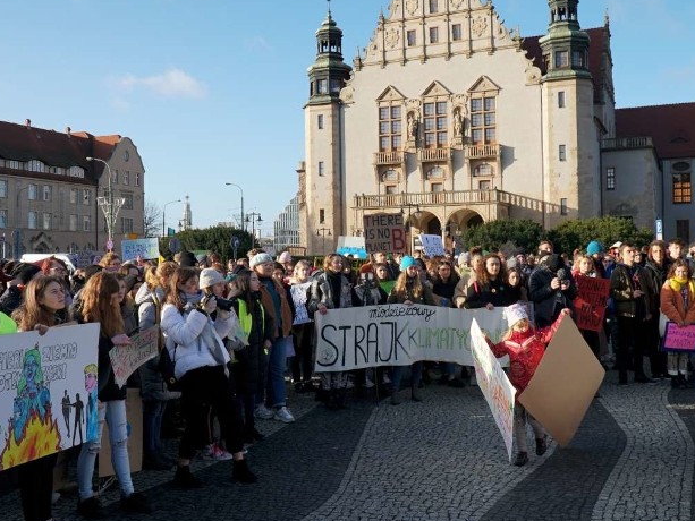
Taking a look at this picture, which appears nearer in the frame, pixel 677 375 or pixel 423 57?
pixel 677 375

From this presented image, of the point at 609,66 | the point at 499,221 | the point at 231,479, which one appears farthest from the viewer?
the point at 609,66

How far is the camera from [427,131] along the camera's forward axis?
188ft

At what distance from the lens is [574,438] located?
8.05 meters

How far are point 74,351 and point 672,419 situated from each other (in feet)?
21.5

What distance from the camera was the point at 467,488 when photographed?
6.46 meters

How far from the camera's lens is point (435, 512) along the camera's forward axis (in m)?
5.86

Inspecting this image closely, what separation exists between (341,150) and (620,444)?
52.5m

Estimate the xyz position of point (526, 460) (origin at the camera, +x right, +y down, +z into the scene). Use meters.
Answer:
(1.66, 1.86, 7.23)

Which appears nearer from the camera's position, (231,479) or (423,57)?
(231,479)

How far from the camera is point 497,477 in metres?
6.80

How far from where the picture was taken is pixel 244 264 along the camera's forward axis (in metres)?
13.3

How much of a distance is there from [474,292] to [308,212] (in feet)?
161

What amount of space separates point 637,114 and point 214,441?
72.4 m

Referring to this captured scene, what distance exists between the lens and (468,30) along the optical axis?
55235 mm

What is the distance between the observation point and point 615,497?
6.11 m

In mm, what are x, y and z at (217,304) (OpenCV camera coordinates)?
(-1156, 386, 6901)

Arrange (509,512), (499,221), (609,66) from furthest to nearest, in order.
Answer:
(609,66)
(499,221)
(509,512)

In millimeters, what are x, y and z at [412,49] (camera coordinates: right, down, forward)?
(4777, -15617, 56744)

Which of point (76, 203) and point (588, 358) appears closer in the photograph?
point (588, 358)

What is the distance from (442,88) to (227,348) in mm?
50737

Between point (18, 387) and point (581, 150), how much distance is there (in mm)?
51551

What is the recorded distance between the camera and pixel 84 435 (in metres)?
5.83
